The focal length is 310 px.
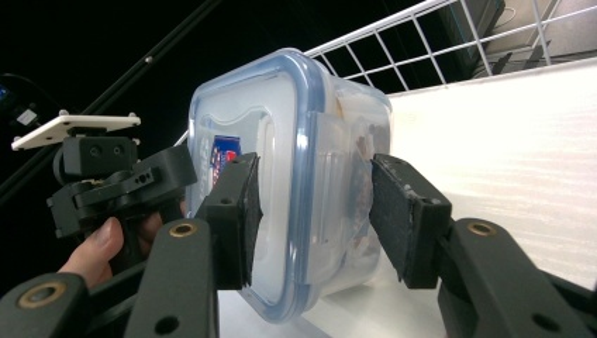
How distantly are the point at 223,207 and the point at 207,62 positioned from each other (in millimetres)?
1203

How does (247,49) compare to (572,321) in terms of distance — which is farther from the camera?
(247,49)

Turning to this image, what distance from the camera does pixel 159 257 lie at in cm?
6.1

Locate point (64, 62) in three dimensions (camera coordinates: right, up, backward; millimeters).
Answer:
(-716, 329, -930)

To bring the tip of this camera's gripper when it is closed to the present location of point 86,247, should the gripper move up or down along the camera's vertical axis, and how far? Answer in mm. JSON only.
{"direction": "down", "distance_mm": 40}

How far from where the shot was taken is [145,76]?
3.419ft

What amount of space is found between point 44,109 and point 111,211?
39.52 inches

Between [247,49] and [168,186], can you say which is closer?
[168,186]

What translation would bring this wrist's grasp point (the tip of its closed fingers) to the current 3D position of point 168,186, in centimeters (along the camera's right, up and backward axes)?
(-7.9, -0.1, -5.3)

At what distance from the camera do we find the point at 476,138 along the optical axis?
154 millimetres

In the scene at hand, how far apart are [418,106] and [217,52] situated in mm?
1126

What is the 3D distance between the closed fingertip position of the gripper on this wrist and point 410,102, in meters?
0.12

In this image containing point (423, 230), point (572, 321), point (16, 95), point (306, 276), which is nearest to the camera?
point (572, 321)

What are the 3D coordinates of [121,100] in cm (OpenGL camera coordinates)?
(-58.5, 23.0, -101.3)

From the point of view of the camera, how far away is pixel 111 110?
1.00 m

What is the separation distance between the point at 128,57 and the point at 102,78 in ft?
0.37

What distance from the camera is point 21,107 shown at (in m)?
0.89

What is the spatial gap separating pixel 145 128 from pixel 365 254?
1.11 metres

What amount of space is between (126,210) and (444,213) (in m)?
0.18

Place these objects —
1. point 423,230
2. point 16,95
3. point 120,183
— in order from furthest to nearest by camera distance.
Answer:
1. point 16,95
2. point 120,183
3. point 423,230

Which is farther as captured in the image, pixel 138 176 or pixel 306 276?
pixel 138 176

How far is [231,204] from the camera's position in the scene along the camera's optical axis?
7.5 centimetres

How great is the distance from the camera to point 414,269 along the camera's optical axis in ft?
0.26

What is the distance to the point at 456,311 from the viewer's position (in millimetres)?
67

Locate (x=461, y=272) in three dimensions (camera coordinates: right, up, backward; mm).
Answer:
(35, -22, -65)

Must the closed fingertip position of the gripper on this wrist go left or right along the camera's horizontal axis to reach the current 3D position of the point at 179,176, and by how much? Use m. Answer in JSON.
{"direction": "left", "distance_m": 0.072}

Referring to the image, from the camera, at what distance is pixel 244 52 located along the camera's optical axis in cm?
123.1
